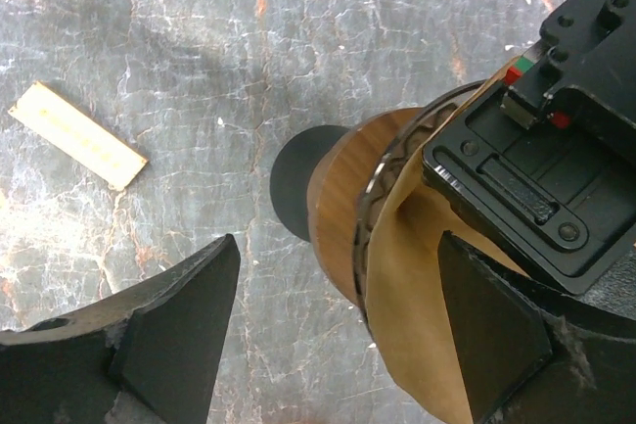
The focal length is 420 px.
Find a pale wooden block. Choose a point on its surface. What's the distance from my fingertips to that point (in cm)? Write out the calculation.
Where the fingertips would meet: at (337, 244), depth: about 15.0 cm
Pale wooden block: at (49, 116), depth: about 24.9 cm
Ahead = object depth - fingertip depth = 24.9 - 15.0 = 9.9 cm
Right of the fingertips: about -17.3 cm
Down from the fingertips: about -6.4 cm
Distance = sqrt(ahead^2 + right^2 + down^2) = sqrt(9.9^2 + (-17.3)^2 + (-6.4)^2) = 20.9 cm
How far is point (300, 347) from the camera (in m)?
0.340
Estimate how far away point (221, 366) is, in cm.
32.0
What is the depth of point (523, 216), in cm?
10.1
